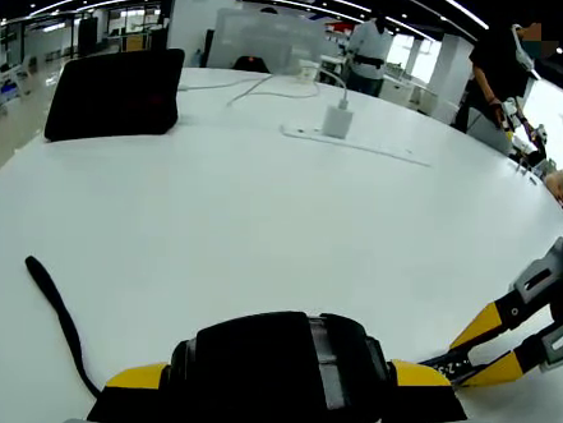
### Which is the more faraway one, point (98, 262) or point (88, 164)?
point (88, 164)

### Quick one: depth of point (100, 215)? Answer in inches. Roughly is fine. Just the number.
9

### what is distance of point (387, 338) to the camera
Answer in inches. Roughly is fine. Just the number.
7

